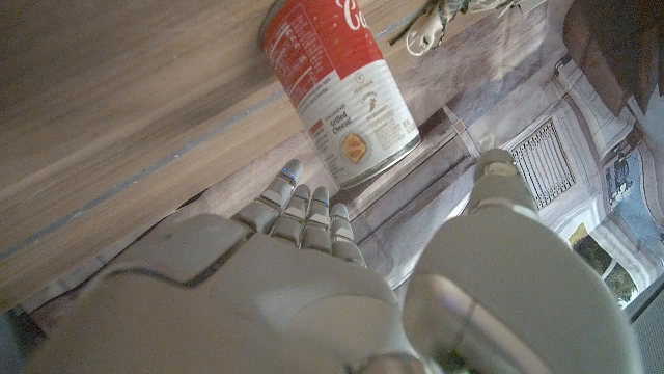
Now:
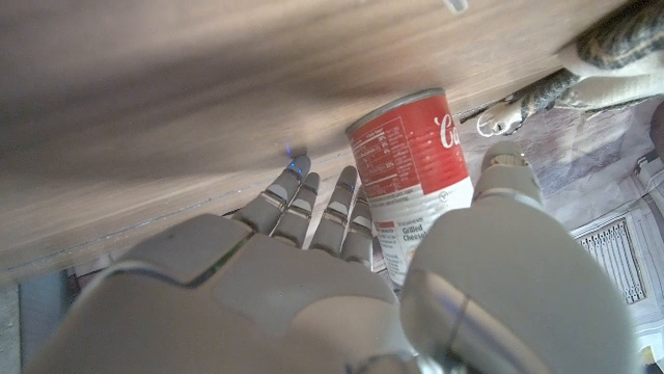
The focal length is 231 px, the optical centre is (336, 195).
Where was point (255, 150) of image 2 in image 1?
[153, 66]
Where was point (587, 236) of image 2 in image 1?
[524, 141]
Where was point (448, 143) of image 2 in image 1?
[355, 25]
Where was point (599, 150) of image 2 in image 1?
[523, 62]
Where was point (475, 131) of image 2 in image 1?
[415, 65]
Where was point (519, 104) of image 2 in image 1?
[436, 9]
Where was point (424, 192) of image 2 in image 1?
[341, 77]
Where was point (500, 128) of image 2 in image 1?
[426, 41]
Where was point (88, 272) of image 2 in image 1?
[40, 304]
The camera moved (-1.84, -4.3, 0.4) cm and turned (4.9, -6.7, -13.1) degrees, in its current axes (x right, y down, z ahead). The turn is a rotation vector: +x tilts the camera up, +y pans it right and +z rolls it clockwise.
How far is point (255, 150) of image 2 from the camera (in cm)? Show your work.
Same point in image 1: (153, 66)
Lens distortion: small, but non-square pixels can throw off triangulation
Estimated depth ≈ 12.4 cm
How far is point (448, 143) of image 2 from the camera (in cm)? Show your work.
Same point in image 1: (355, 25)
Lens distortion: small, but non-square pixels can throw off triangulation
Estimated depth ≈ 12.7 cm
